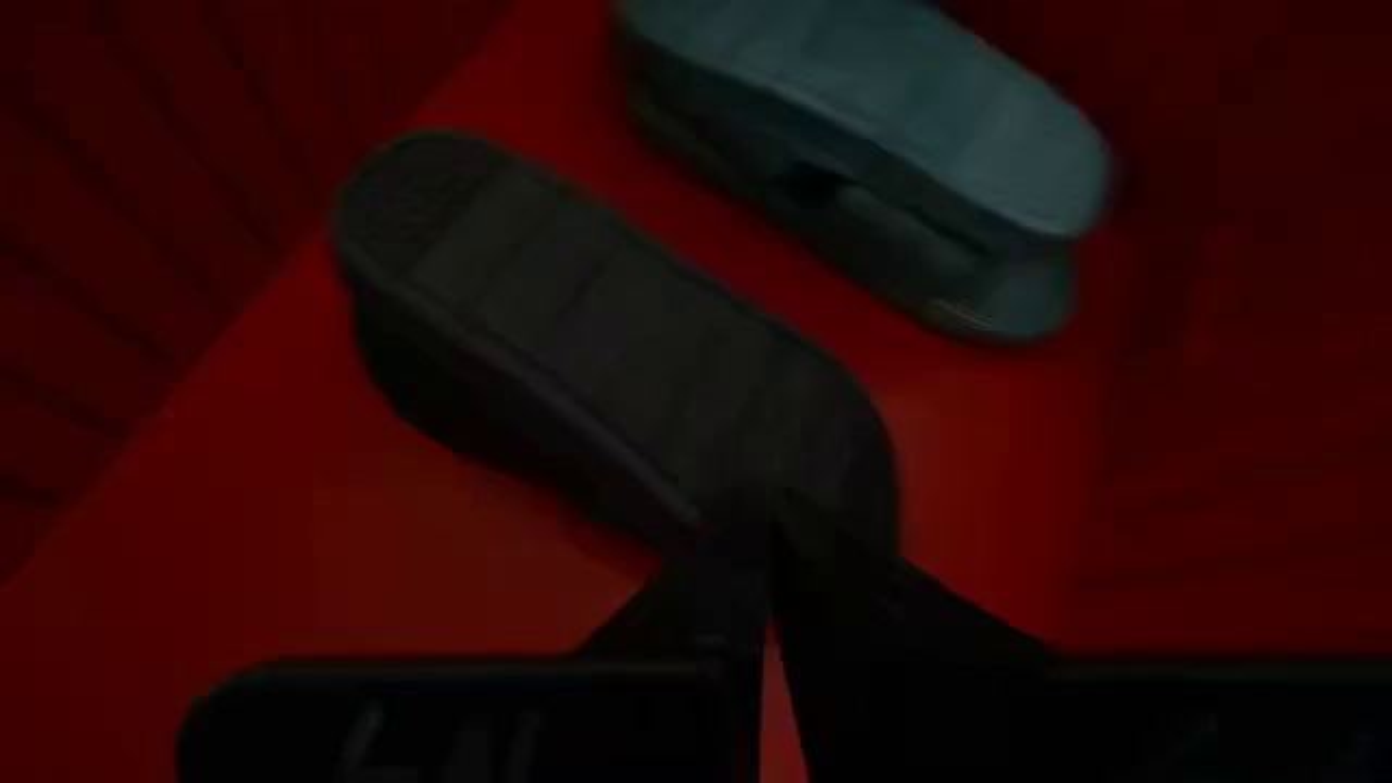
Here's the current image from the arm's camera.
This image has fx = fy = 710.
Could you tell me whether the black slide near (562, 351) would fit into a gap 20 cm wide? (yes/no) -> Yes
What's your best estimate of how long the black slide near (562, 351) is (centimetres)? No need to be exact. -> Approx. 22 cm
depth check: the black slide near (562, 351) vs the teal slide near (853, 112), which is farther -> The teal slide
